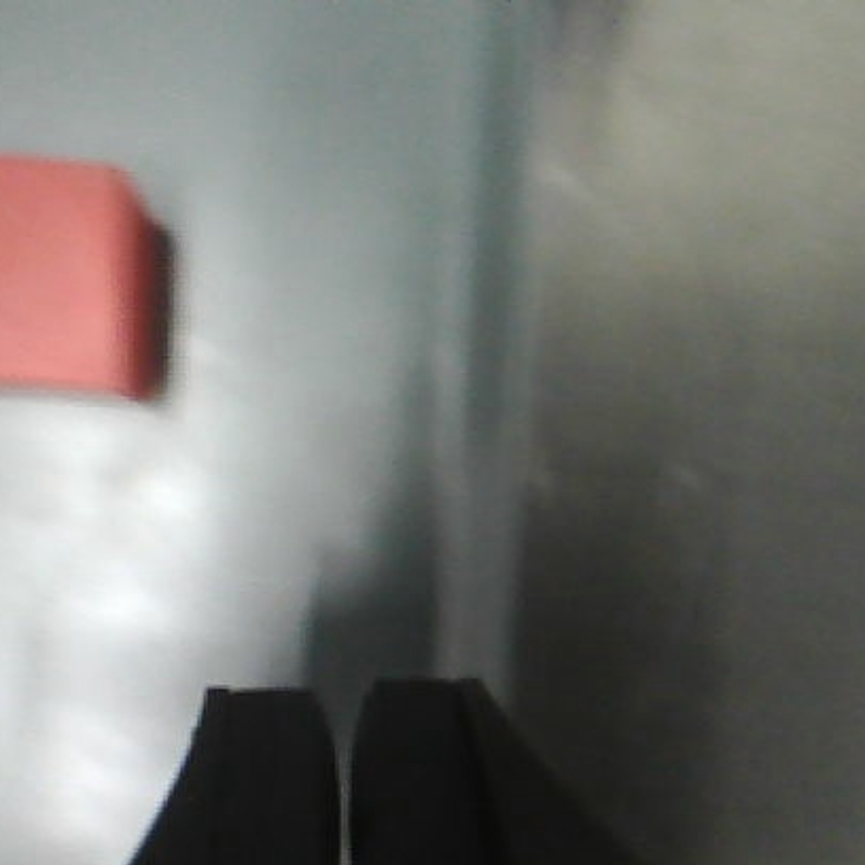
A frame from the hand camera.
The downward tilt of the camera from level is 82 degrees.
